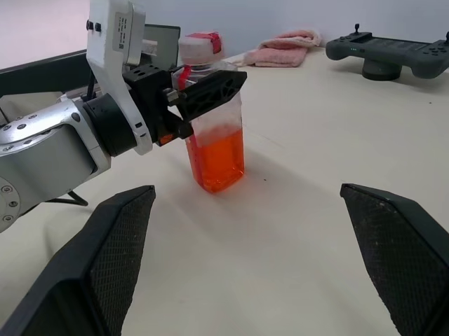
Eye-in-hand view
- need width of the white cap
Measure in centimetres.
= 4.1
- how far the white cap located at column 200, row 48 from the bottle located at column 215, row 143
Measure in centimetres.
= 9.4
